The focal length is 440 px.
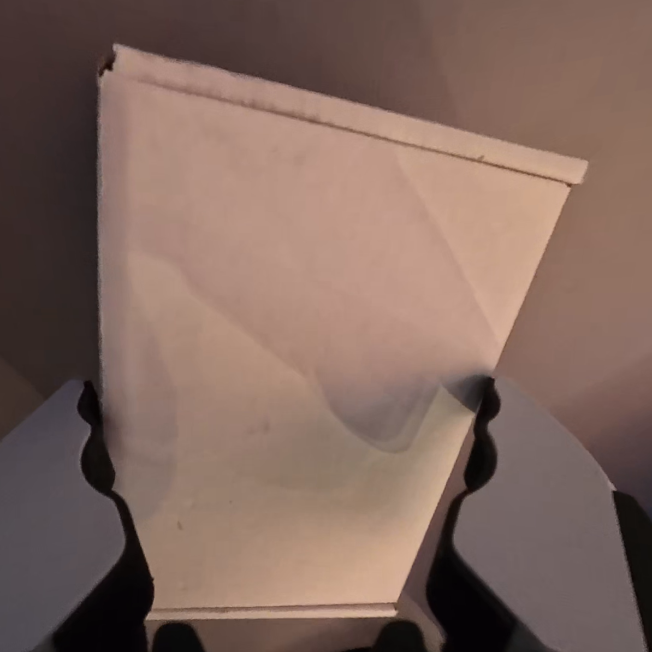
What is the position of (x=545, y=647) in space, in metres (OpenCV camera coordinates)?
(0.029, 0.043, 0.055)

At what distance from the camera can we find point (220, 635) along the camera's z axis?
0.224m

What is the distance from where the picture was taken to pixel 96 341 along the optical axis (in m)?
0.165

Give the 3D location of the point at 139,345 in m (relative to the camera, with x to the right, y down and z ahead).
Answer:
(-0.044, 0.006, 0.100)

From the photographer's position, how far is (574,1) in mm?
151

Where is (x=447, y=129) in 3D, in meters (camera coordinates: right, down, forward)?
(0.024, -0.039, 0.103)

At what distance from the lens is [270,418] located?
4.51 inches

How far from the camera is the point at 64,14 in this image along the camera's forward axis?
0.136m

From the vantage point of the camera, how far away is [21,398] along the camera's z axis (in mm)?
169

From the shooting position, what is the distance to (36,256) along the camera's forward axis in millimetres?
154

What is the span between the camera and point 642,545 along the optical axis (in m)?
0.072

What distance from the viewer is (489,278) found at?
11.7 centimetres
